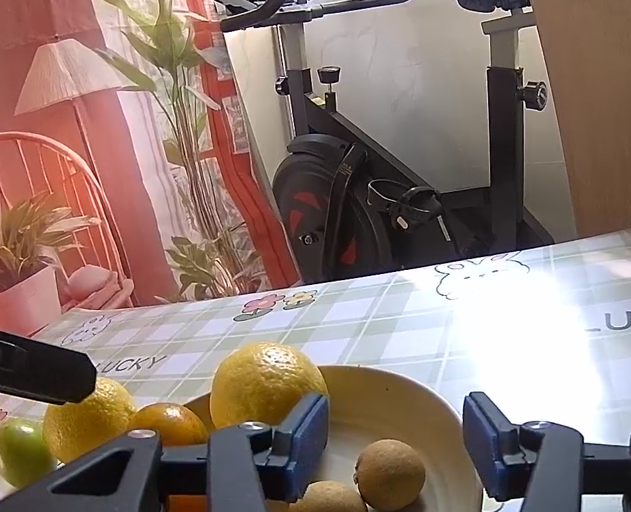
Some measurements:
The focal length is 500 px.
For point column 250, row 348 and point column 602, row 224, which is farther from the camera?
point column 602, row 224

Please tell me the depth of point column 133, row 339 as seen from the camera. (Unit: cm) Roughly is fine. Spell it out.
forty-nine centimetres

distance camera point column 17, row 168
(Unit: cm) Roughly is fine. Spell it out.
seventy-five centimetres

Give me the direct distance from point column 602, row 224 to point column 69, row 15. (Unit: cm) Roughly is fine. Spell it out.
ninety-five centimetres

